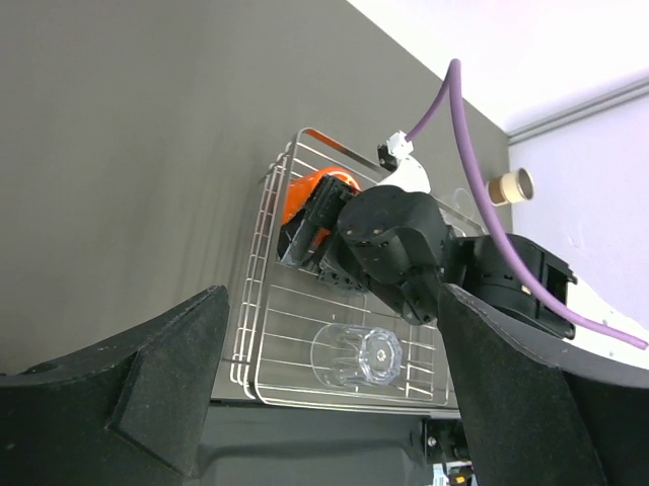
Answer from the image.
[INFO] shallower of the point at (423,366) and the point at (532,170): point at (423,366)
[INFO] the point at (575,299) distance to camera (centimetres): 29.0
[INFO] more remote of the point at (429,76) and the point at (256,124): point at (429,76)
[INFO] depth reading for the point at (595,450) (centimetres): 6.1
[INFO] distance camera to the point at (529,144) (centimetres): 108.7
